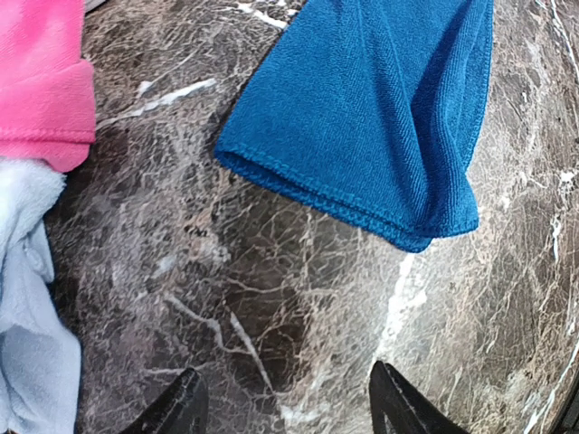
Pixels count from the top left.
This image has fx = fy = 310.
[request] Give me the fingertip distance to the blue towel near (356,121).
[reply] 12.2 centimetres
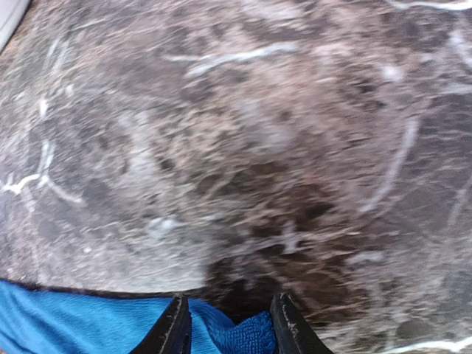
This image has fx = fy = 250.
[request] Give me the fingertip distance to the towel near (48,322).
[reply] 16.0 centimetres
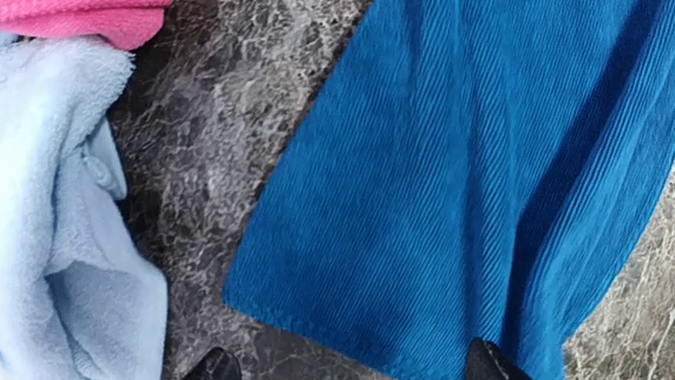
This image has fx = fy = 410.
[request] Give me the fingertip distance to the blue towel near (463,191).
[reply] 6.2 centimetres
